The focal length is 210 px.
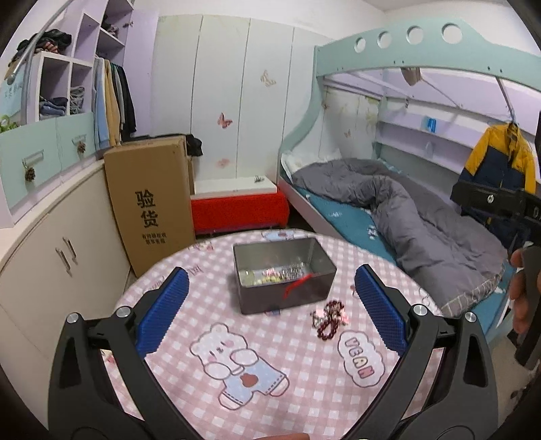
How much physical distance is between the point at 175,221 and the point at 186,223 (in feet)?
0.212

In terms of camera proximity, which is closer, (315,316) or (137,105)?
(315,316)

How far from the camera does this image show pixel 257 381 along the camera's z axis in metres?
0.186

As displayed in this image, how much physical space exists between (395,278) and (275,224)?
1.395m

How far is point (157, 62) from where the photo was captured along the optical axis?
1.144 meters

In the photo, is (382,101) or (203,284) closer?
(203,284)

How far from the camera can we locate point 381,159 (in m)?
2.130

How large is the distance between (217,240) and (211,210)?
108.6 centimetres

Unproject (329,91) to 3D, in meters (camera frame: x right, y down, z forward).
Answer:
(0.543, -1.100, 1.695)

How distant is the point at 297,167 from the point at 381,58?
3.576 ft

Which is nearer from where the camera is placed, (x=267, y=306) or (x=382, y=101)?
(x=267, y=306)

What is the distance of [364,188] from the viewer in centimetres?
124.3

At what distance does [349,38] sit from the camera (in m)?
1.032

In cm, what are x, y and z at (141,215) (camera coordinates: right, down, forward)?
(-70.7, 3.3, 97.7)

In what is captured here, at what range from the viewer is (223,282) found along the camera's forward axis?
1.108 feet

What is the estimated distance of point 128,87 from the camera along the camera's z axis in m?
1.087

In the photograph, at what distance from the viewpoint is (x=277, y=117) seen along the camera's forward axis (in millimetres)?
1682

